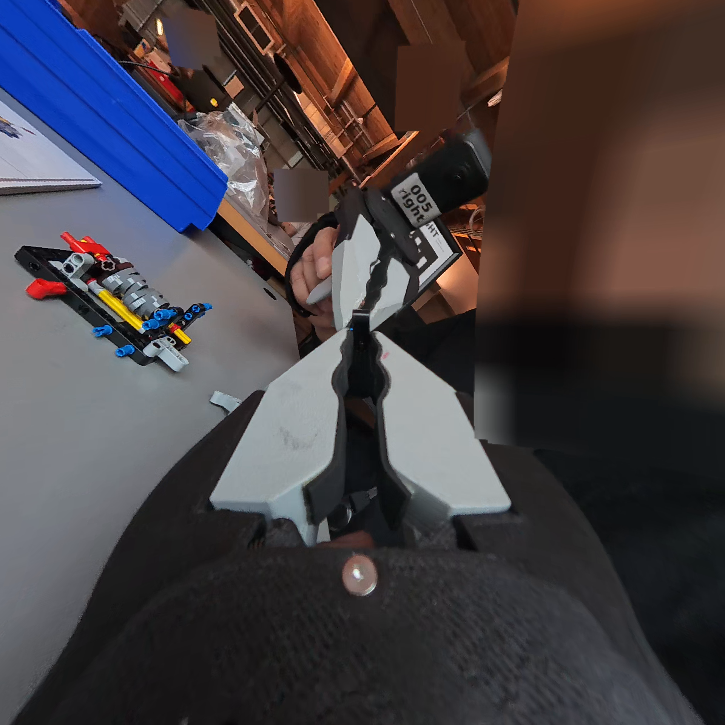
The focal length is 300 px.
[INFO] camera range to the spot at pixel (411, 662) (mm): 41
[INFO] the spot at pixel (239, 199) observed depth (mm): 702
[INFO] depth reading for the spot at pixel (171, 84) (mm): 3796
